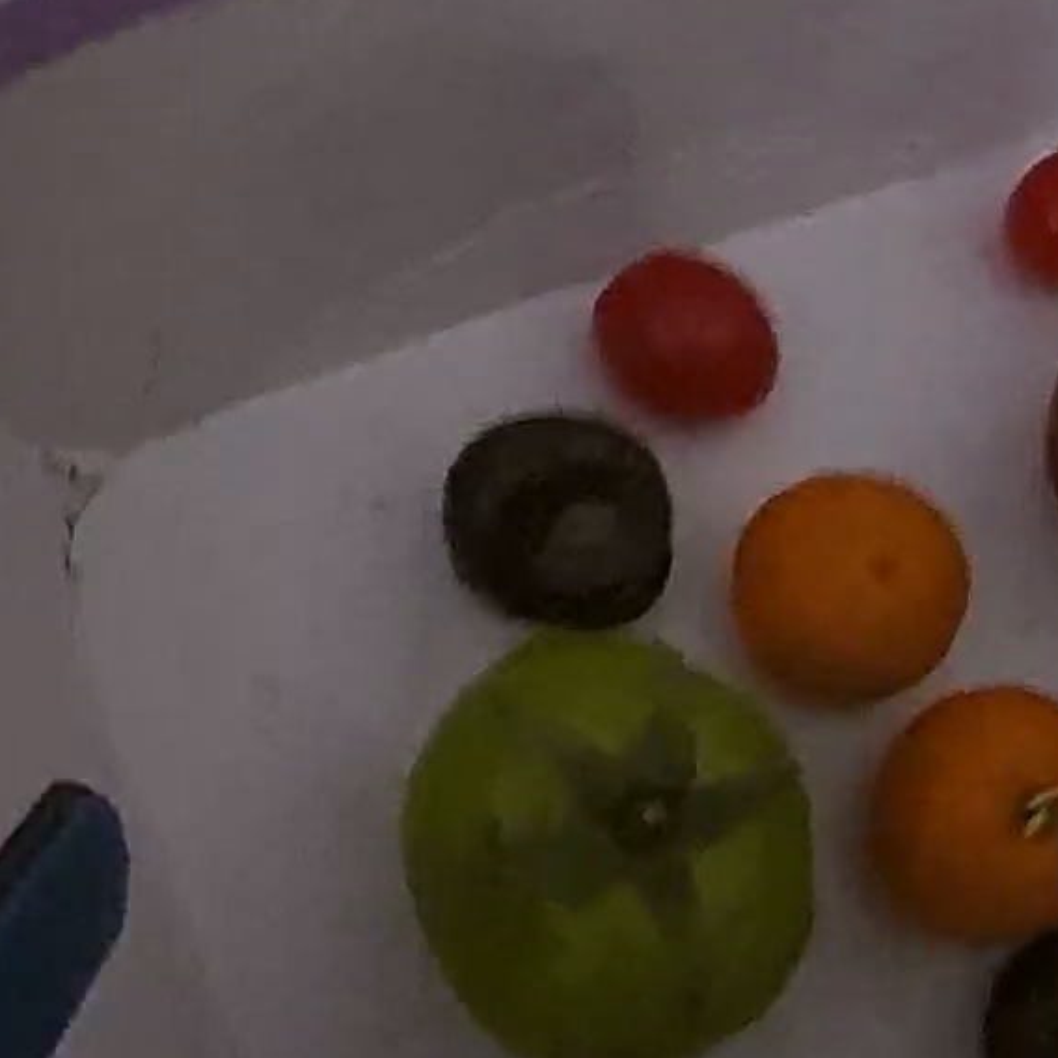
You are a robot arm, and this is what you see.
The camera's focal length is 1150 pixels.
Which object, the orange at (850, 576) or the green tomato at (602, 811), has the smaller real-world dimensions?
the orange
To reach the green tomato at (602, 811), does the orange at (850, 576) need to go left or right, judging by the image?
left
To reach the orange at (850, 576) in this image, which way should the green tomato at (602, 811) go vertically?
up
